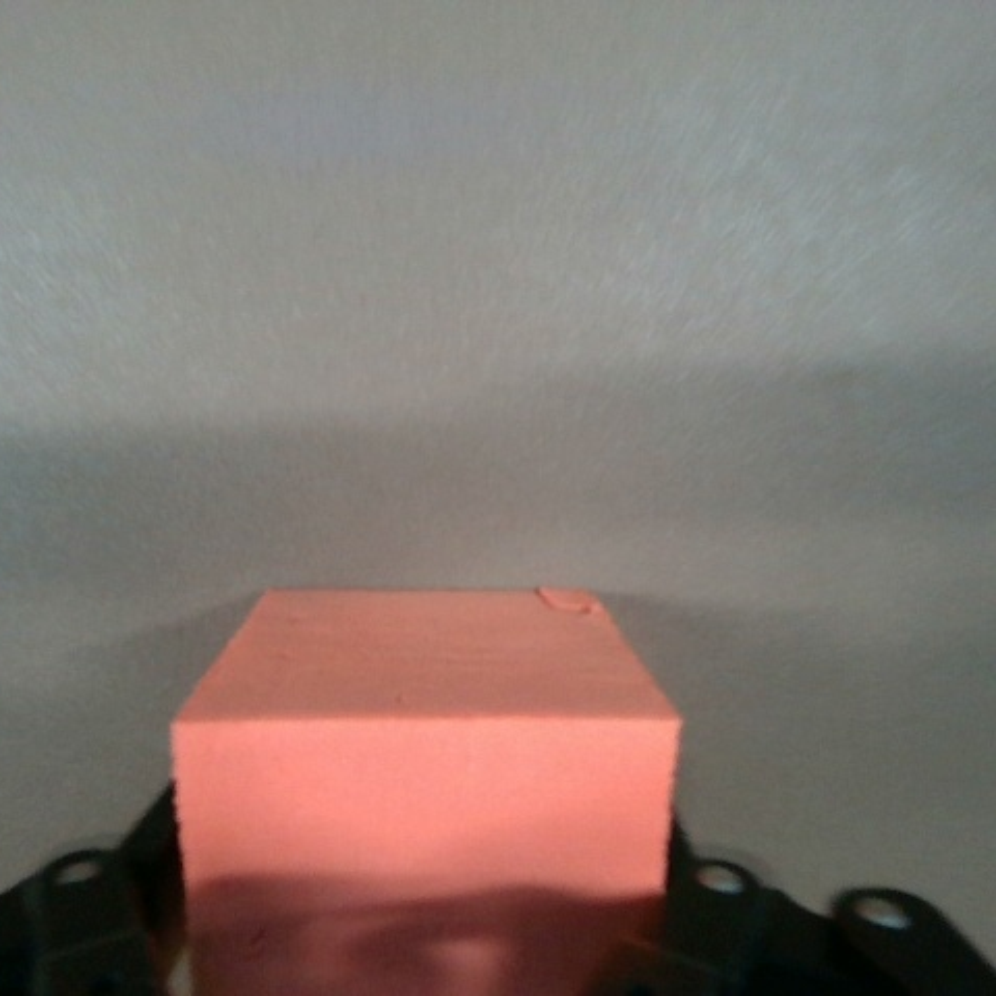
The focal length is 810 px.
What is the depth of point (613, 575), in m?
0.153
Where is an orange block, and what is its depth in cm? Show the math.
Pixel: (428, 777)
Edges: (177, 792), (671, 792)
Span in pixels = 671 - 177 = 494 px
True span ≈ 6.1 cm
Distance = focal length * true span / span in pixels = 810 * 6.1 / 494 = 10.0 cm
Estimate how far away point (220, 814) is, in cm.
9.8
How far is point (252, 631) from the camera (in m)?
0.128
